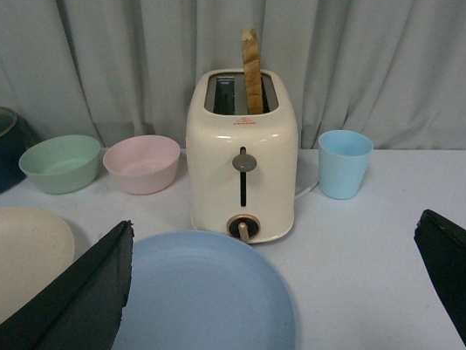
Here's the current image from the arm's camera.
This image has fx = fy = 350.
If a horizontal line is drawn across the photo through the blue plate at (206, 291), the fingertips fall above it.
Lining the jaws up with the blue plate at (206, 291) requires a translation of 37 millimeters left and 252 millimeters down.
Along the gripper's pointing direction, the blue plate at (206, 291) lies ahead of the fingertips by 167 millimeters.
